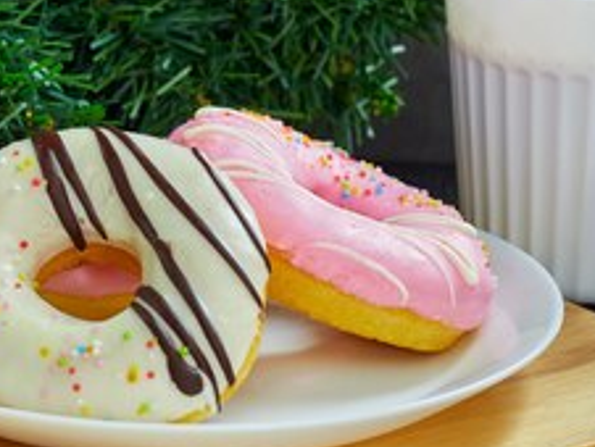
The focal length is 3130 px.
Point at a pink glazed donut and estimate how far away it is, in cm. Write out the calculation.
Pixel: (351, 235)
Opposite edges: (190, 119), (475, 327)
Apparent size = √((475 − 190)² + (327 − 119)²) = 353 px
Physical size ≈ 8.9 cm
Depth = focal length × physical size ÷ apparent size = 3130 × 8.9 ÷ 353 = 78.9 cm
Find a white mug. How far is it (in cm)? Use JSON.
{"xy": [588, 101], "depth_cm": 87.1}
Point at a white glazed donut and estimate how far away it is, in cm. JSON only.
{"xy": [82, 216], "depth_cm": 78.4}
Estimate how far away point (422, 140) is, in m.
1.023
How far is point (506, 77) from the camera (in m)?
0.886
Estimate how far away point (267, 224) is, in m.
0.792
